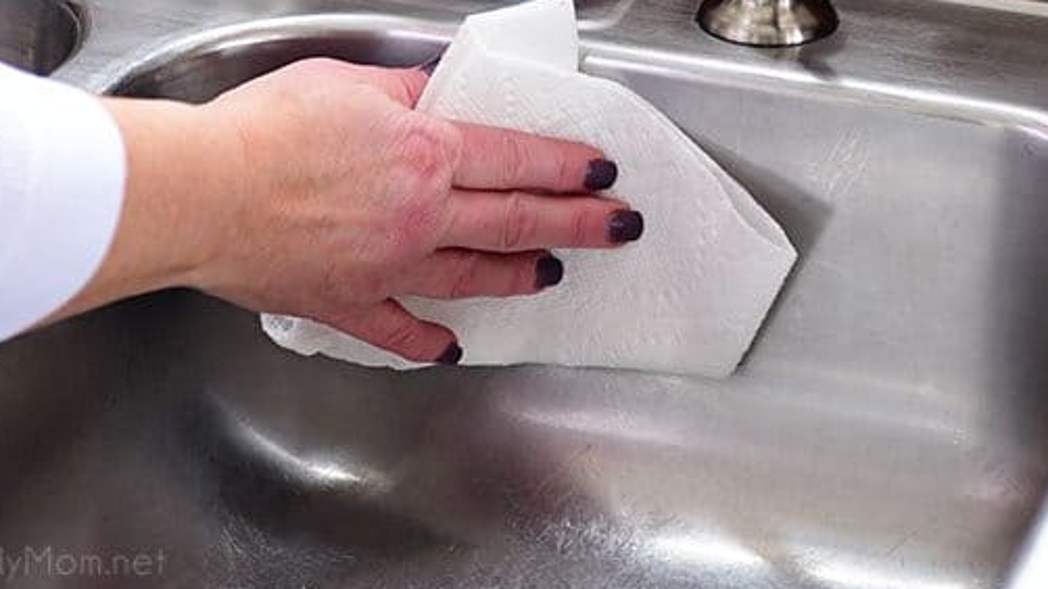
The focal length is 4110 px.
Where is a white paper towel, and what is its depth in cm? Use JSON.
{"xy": [614, 287], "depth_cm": 143.7}
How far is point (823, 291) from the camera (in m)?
1.446
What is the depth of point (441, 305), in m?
1.435
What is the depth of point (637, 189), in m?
1.423
